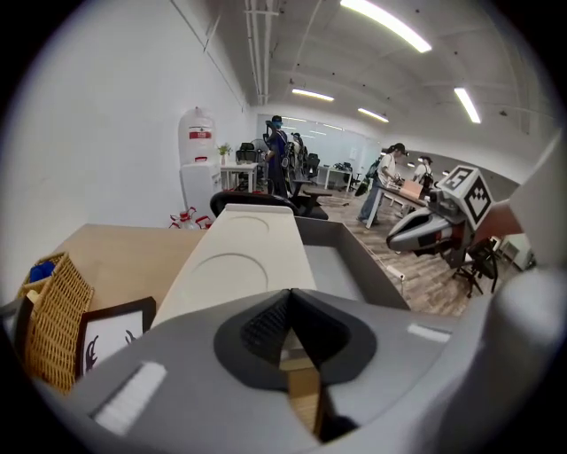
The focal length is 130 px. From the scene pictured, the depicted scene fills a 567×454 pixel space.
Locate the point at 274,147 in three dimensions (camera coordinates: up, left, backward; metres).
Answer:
(0.633, 0.093, -0.986)

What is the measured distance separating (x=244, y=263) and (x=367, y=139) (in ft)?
19.68

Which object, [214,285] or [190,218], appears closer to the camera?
[214,285]

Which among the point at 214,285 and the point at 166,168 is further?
the point at 166,168

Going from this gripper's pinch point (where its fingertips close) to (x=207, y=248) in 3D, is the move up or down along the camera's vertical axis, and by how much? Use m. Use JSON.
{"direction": "up", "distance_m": 0.025}

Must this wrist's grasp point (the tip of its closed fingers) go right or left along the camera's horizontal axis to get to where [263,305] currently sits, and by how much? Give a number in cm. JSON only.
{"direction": "left", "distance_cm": 2.2}

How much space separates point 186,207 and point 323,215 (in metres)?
1.33

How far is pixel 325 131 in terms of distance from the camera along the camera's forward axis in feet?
12.86

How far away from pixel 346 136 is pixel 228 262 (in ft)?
18.15

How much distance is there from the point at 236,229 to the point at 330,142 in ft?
16.83

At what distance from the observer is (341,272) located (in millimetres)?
230

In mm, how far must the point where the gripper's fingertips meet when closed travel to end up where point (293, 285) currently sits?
17

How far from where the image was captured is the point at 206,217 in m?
0.87

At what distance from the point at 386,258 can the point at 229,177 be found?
291.8 centimetres

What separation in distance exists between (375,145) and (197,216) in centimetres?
606.9

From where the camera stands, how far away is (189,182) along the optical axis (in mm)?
1000

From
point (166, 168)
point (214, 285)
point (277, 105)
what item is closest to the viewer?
point (214, 285)

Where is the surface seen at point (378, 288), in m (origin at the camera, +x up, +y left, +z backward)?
(-0.093, -0.138, -0.164)

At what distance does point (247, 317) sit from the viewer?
0.211 ft

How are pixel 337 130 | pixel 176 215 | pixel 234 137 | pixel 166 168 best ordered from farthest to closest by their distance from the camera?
pixel 337 130 > pixel 234 137 > pixel 176 215 > pixel 166 168

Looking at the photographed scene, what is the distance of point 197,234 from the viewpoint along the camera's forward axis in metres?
0.29

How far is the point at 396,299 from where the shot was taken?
14.0 centimetres

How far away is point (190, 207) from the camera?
3.628 feet

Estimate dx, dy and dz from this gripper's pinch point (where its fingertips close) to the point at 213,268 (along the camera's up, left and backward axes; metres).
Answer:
(0.008, 0.084, -0.019)

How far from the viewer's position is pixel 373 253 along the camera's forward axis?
154.8cm

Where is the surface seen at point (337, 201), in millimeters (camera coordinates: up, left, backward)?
(617, -1333, -3243)

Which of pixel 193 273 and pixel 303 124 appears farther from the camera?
pixel 303 124
